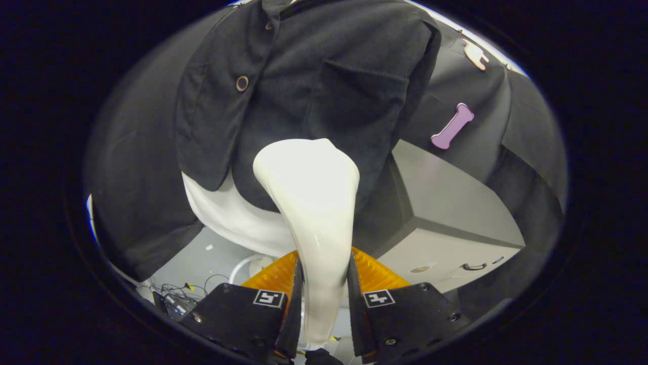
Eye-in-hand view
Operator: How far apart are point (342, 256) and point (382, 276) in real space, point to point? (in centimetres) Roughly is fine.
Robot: 4 cm
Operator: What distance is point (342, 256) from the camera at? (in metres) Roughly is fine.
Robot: 0.12 m
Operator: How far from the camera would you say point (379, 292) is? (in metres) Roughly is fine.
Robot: 0.07 m
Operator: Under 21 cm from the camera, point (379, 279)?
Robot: Yes
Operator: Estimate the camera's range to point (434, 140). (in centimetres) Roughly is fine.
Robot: 63 cm
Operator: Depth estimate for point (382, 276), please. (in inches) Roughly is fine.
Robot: 3 in
